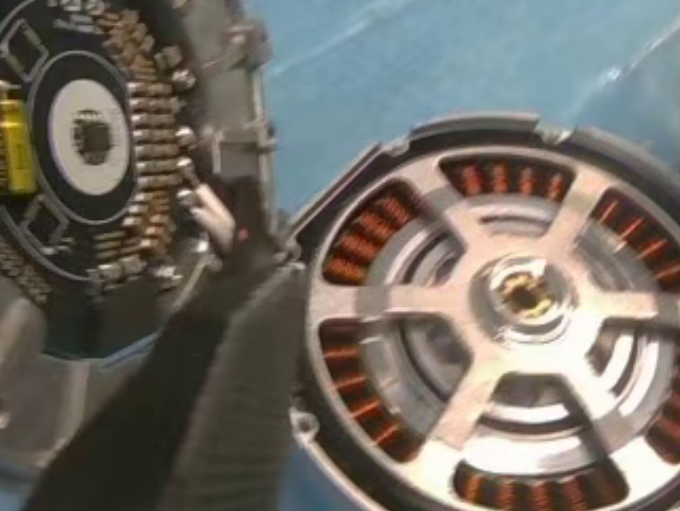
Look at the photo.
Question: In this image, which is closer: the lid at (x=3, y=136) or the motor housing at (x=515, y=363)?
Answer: The lid.

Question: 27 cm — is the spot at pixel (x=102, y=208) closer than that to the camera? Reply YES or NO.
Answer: YES.

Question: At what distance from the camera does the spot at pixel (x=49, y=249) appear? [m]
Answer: 0.117 m.

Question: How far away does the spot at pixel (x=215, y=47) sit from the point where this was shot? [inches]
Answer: 5.8 in.

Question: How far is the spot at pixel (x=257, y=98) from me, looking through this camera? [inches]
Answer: 6.1 in.

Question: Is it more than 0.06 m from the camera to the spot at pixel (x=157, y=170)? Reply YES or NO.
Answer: YES.

